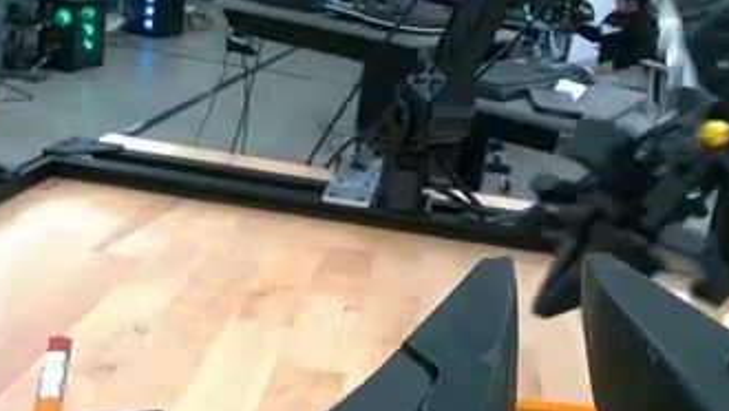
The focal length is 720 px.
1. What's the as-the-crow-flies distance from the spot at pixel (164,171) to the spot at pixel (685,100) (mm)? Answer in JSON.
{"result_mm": 562}
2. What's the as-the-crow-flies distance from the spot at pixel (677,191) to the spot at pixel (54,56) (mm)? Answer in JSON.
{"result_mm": 4856}
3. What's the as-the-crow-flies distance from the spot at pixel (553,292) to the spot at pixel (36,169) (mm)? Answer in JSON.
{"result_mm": 549}
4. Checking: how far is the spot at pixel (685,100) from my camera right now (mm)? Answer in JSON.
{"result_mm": 468}
